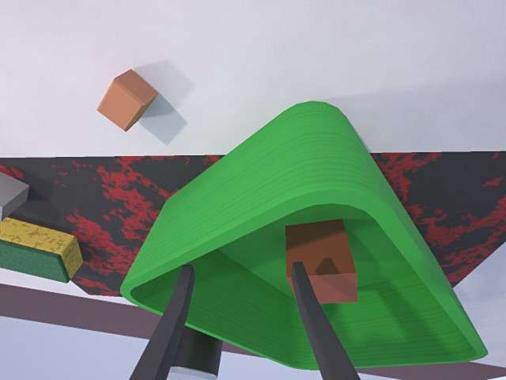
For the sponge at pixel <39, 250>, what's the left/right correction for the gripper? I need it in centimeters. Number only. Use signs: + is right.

-23.5

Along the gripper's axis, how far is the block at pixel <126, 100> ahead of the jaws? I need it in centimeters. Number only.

5.1

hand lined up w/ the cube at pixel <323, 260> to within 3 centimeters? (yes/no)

No

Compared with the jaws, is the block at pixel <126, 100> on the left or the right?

left

